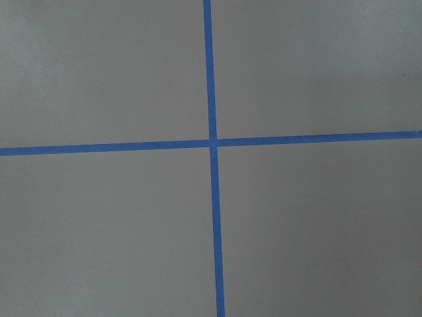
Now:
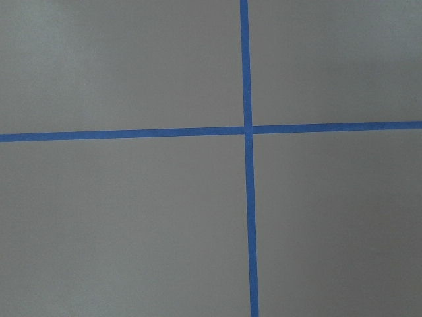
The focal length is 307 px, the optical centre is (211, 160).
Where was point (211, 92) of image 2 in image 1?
[178, 107]
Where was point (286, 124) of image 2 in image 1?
[249, 137]
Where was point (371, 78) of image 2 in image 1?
[328, 93]
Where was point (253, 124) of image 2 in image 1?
[218, 137]
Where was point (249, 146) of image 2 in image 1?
[214, 158]
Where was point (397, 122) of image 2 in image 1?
[352, 134]
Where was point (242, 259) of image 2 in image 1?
[209, 268]
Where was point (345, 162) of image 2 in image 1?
[305, 172]
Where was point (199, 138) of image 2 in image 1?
[166, 151]
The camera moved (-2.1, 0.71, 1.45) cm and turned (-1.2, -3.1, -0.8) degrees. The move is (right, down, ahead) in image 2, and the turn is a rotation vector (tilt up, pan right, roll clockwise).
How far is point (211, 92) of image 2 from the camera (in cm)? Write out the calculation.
Same point in image 1: (178, 107)
Lens distortion: small
Without the rotation = (178, 107) rotated by (1.2, 3.1, 0.8) degrees = (195, 100)
Shift in x = 195 − 211 = -16 px
Pixels from centre = 195 − 211 = -16 px
Depth = (focal length × move right − pixels from centre × move ahead) / shift = (307 × (-2.1) − (-16) × 1.45) / (-16) = (-644.7 − (-23.2)) / (-16) = -621.5 / (-16) = 38.8 cm
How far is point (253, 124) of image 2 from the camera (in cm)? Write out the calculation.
Same point in image 1: (218, 137)
Lens distortion: small
Without the rotation = (218, 137) rotated by (1.2, 3.1, 0.8) degrees = (235, 131)
Shift in x = 235 − 253 = -18 px
Pixels from centre = 235 − 211 = 24 px
Depth = (focal length × move right − pixels from centre × move ahead) / shift = (307 × (-2.1) − 24 × 1.45) / (-18) = (-644.7 − 34.8) / (-18) = -679.5 / (-18) = 37.8 cm
